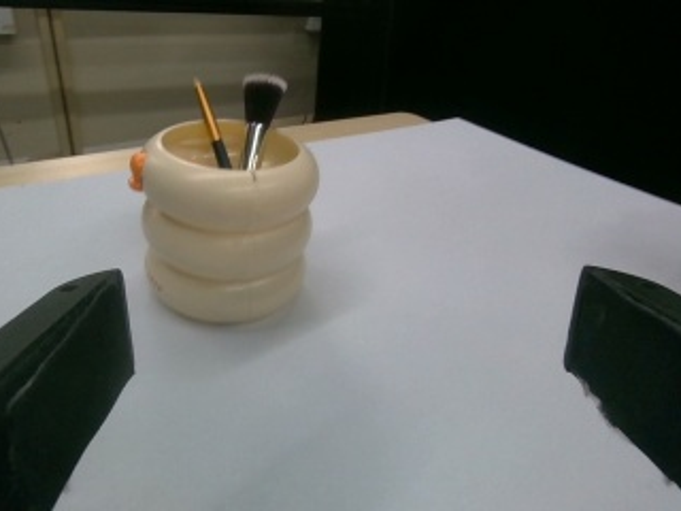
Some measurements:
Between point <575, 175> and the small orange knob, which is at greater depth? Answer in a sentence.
Point <575, 175> is further.
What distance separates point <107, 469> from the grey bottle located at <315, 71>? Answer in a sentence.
This photo doesn't show any grey bottle.
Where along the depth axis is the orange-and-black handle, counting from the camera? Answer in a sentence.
I'd estimate 27.8 cm.
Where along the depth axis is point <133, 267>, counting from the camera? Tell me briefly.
Roughly 30.6 cm from the viewpoint.
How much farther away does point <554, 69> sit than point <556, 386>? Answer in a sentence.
Point <554, 69> sits 79.3 cm further back.
